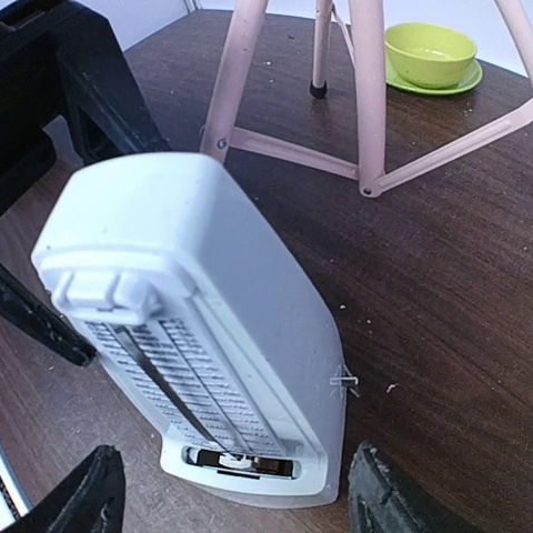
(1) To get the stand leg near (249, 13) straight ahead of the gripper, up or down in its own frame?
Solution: Up
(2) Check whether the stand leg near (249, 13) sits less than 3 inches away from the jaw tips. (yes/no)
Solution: No
